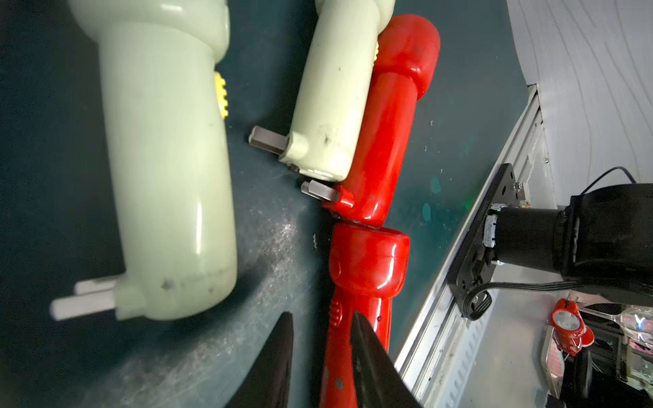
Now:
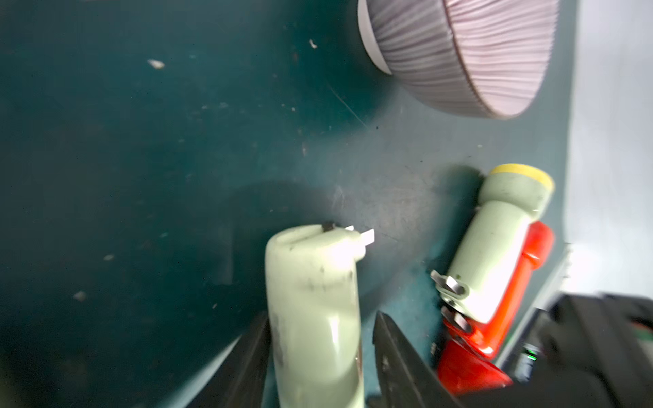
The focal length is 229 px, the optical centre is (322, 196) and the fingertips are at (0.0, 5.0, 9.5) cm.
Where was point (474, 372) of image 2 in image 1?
[355, 248]
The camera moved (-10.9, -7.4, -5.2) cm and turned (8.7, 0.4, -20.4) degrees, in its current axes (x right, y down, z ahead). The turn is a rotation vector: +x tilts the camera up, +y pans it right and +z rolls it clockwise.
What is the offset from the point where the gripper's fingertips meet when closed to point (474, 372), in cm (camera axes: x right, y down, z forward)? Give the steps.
Same point in image 1: (355, 248)
Lens distortion: small
Corrected for the turn = (355, 248) rotated by (-8.7, -0.4, 20.4) degrees = (327, 294)
Shift in x = 327 - 474 = -147 px
Pixels from centre = 327 - 322 = 5 px
Depth = (focal length · move right - pixels from centre · move ahead) / shift = (229 · (-10.9) - 5 · (-5.2)) / (-147) = (-2496.1 - (-26)) / (-147) = -2470.1 / (-147) = 16.8 cm
Right of the camera ≈ 11.1 cm
Down from the camera ≈ 12.1 cm
Offset = (right, down, depth) - fingertips = (11.1, 12.1, 16.8) - (0.0, 5.0, 9.5) = (11.1, 7.1, 7.3) cm
Is that point where the fingertips would close? no
